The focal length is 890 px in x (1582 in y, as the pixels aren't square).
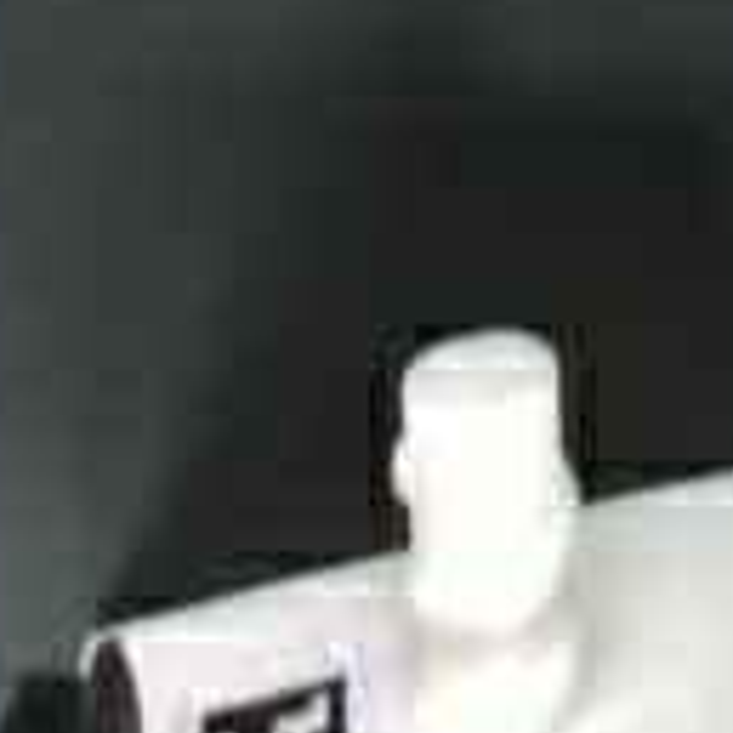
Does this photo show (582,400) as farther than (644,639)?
Yes

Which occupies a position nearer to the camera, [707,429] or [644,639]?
[644,639]

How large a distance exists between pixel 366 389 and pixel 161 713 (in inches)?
1.59

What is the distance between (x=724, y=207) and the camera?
144 millimetres

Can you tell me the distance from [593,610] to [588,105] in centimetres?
4.5

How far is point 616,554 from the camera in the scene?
0.140 meters

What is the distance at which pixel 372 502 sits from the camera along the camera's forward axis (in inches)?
5.88

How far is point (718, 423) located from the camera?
15.0cm

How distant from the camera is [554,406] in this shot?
0.115 meters

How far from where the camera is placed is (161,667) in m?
0.139

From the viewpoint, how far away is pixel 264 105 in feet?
0.456

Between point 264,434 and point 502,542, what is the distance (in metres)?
0.048

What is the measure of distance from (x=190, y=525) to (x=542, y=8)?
73mm

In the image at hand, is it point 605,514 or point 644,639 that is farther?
point 605,514

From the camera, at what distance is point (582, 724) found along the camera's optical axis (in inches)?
4.55

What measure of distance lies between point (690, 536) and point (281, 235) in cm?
7.1

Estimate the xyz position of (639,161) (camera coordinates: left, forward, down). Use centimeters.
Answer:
(-4.5, 14.3, -1.9)

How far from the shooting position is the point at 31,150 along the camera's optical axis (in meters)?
0.139

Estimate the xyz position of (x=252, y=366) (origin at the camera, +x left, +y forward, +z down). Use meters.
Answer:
(0.018, 0.145, 0.000)

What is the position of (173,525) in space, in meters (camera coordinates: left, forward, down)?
(0.030, 0.148, 0.014)

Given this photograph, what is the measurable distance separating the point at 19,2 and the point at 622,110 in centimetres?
9.2
